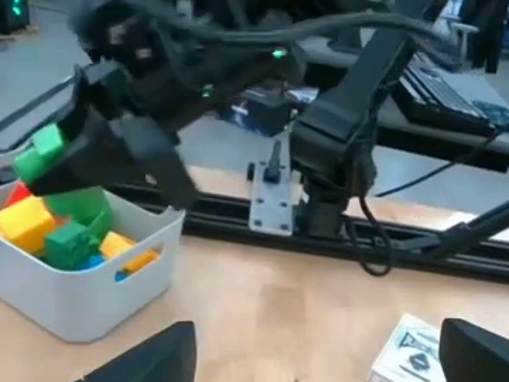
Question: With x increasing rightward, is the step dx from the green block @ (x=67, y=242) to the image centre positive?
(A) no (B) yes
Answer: B

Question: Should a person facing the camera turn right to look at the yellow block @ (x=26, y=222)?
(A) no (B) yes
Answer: B

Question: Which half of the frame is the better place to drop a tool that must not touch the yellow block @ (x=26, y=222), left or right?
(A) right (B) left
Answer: A

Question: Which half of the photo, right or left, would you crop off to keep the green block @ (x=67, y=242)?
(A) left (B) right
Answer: B

